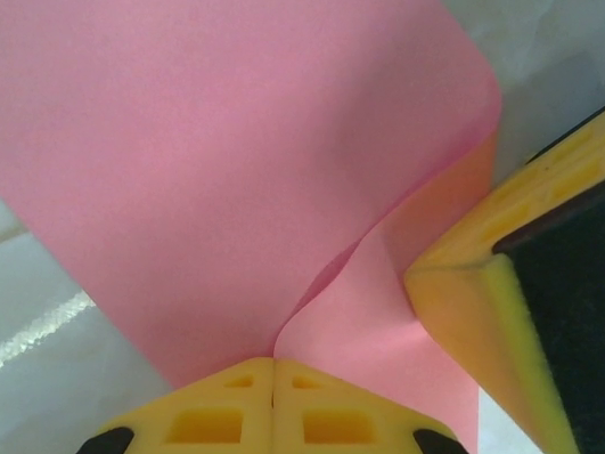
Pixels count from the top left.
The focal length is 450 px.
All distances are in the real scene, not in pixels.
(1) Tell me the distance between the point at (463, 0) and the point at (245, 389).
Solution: 9.3 centimeters.
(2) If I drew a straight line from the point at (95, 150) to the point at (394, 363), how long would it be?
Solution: 7.9 centimeters.
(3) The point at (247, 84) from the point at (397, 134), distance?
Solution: 3.4 centimeters.
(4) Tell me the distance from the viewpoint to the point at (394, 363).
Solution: 10.3 centimeters.
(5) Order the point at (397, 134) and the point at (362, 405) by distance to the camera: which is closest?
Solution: The point at (362, 405).
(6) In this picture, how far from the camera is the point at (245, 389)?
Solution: 7.6 centimeters.
